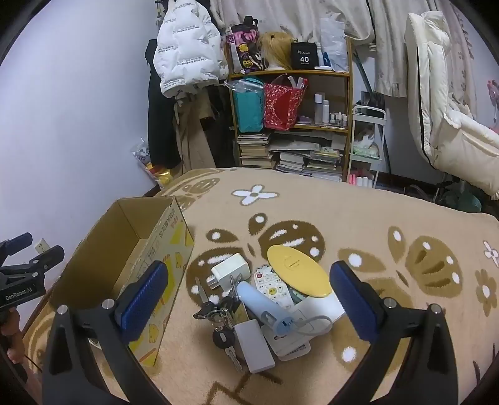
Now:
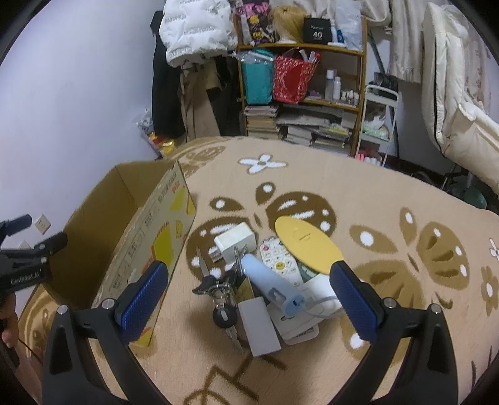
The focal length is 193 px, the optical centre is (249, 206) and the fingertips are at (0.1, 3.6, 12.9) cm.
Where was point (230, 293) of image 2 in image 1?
[228, 317]
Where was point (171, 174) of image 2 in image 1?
[169, 211]
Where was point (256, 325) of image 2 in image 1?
[251, 345]
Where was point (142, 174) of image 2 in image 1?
[143, 209]
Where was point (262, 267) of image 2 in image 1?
[255, 293]
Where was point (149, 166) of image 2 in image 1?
[149, 202]
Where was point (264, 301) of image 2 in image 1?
[258, 323]
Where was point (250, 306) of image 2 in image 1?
[245, 328]
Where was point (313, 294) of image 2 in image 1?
[303, 314]
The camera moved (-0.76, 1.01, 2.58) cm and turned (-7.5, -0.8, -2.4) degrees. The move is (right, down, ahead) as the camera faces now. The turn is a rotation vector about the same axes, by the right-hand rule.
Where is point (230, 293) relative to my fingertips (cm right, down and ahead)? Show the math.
Match in image 1: (228, 317)
Lens distortion: too large to triangulate
Depth ≈ 21.9 cm
Right of the camera ≈ -2.3 cm
Down from the camera ≈ 10.7 cm
From the fingertips = (right, down, depth) - fingertips = (-2.3, 10.7, 21.9) - (0.1, 3.6, 12.9) = (-2.4, 7.1, 9.0) cm
Would closing now pinch that exact spot? no
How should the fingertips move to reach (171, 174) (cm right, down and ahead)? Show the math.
Match in image 1: (169, 211)
Lens distortion: small
With the camera's turn undone = (169, 211) rotated by (7.5, 0.8, 2.4) degrees = (172, 182)
Disparity in y = 182 - 174 = 8 px, too small to triangulate
Depth ≈ 24.0 cm
Right of the camera ≈ -10.5 cm
Down from the camera ≈ -4.3 cm
From the fingertips = (right, down, depth) - fingertips = (-10.5, -4.3, 24.0) - (0.1, 3.6, 12.9) = (-10.6, -7.9, 11.1) cm
Would closing now pinch that exact spot? no
